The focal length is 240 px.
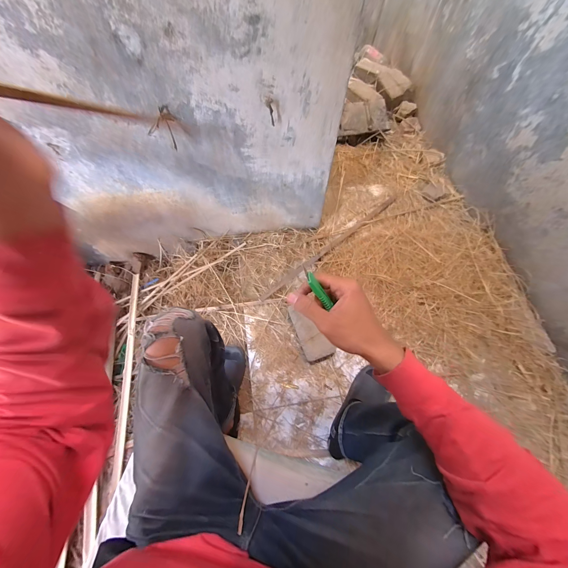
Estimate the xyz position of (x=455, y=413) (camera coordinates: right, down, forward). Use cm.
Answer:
(18.4, 13.8, 26.1)

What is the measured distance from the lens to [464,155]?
43.02 inches

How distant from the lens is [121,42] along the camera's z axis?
438 mm

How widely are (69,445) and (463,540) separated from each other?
1.502ft

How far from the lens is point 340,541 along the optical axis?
36.1 cm

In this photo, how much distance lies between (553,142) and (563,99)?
0.117 metres

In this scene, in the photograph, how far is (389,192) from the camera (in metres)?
1.160

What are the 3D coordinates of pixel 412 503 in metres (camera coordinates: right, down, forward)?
(0.164, 0.280, 0.311)

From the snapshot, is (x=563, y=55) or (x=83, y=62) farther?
(x=563, y=55)

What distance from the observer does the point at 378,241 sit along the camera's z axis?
103.5 cm

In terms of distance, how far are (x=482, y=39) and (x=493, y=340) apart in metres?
1.159

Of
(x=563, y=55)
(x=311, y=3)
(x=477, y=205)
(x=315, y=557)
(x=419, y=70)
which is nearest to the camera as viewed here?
(x=315, y=557)

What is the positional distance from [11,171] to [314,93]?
0.623 meters

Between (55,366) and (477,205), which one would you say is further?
(477,205)

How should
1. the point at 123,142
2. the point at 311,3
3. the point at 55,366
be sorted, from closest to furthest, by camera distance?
the point at 55,366 < the point at 311,3 < the point at 123,142

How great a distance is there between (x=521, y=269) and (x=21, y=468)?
135.4cm

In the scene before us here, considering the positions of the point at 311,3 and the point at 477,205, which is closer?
the point at 311,3

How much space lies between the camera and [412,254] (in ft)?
3.270

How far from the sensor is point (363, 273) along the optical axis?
3.168 feet

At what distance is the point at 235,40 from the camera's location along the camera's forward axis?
0.465 metres

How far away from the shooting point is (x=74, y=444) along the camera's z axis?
260 mm

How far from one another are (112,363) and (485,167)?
162.8cm

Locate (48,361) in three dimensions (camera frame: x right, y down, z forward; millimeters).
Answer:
(-212, 69, 219)
